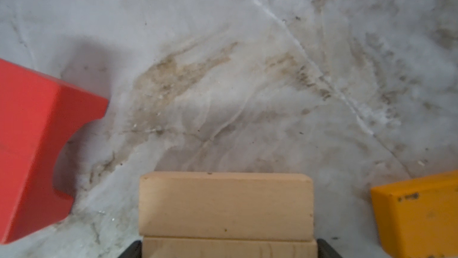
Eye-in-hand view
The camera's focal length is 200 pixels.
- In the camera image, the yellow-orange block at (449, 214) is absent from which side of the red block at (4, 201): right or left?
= left
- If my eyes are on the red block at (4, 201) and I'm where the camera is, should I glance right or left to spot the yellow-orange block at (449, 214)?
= right
